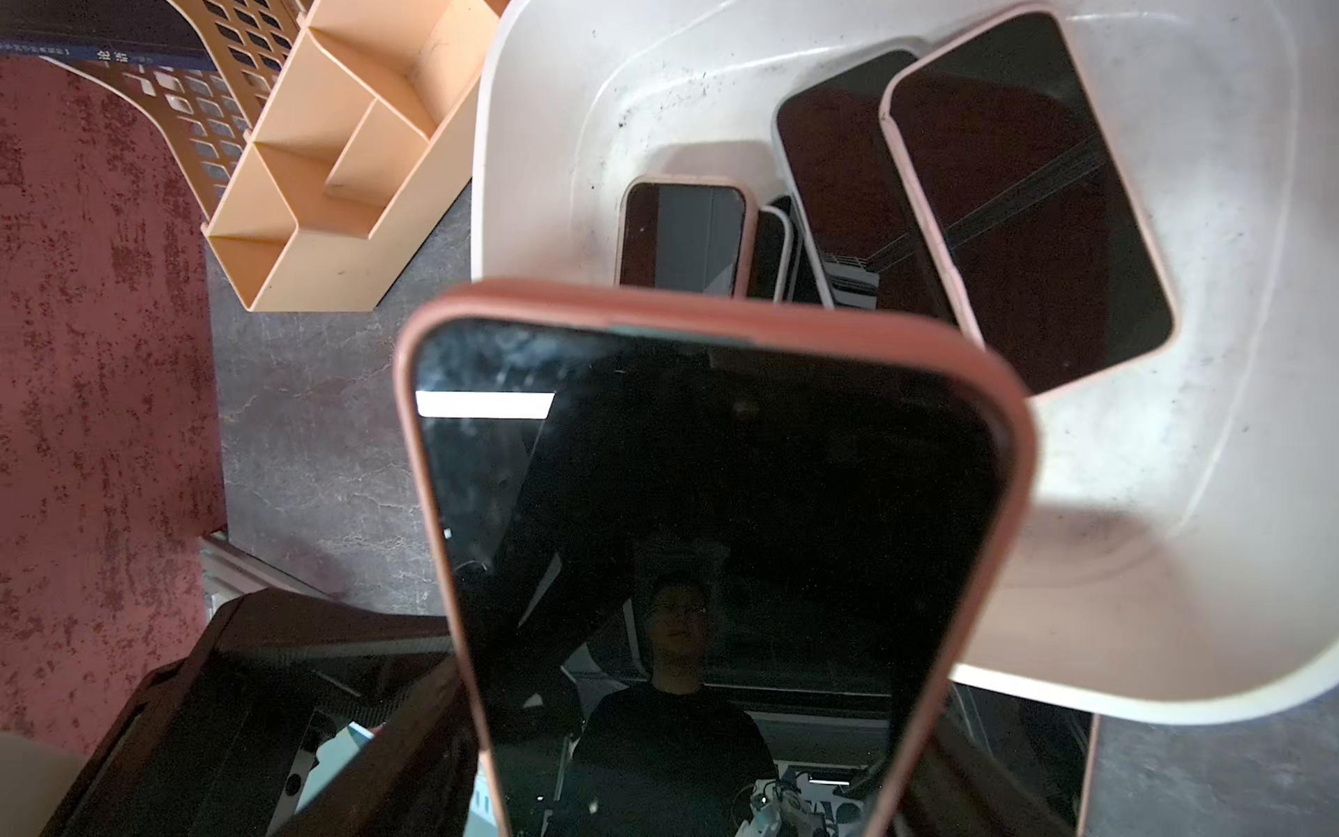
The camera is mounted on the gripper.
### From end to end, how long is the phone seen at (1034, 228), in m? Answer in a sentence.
The length of the phone seen at (1034, 228) is about 0.151 metres.

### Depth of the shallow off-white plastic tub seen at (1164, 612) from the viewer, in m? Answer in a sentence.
The shallow off-white plastic tub seen at (1164, 612) appears at a camera distance of 0.189 metres.

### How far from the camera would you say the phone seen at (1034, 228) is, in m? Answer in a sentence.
The camera depth at the phone seen at (1034, 228) is 0.208 metres.

